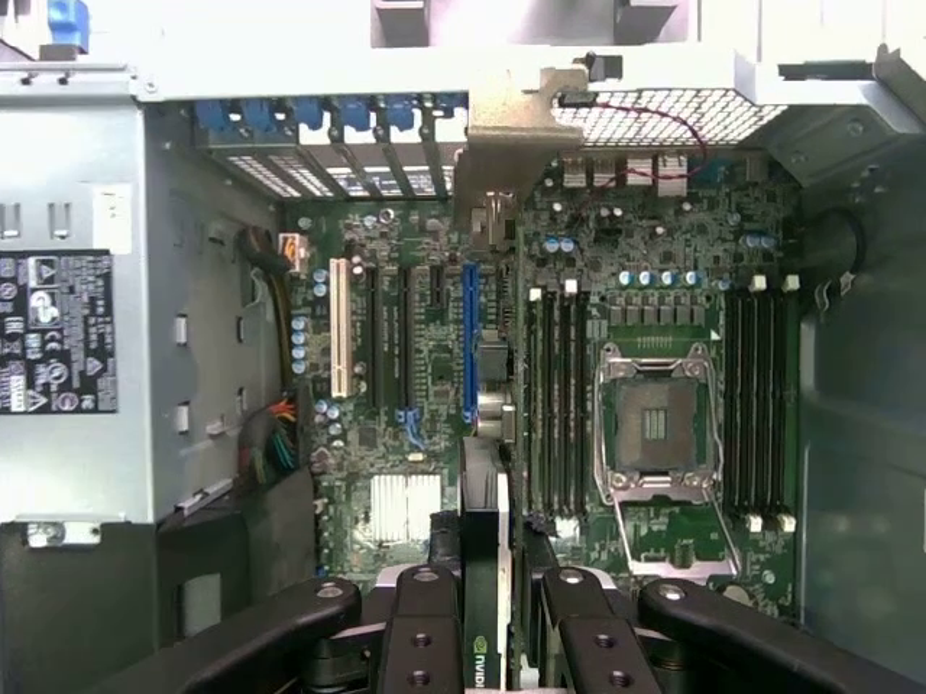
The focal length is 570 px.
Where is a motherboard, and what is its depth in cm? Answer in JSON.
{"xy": [631, 321], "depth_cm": 35.5}
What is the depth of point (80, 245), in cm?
21.9
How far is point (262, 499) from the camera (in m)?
0.27
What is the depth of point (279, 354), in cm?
36.3
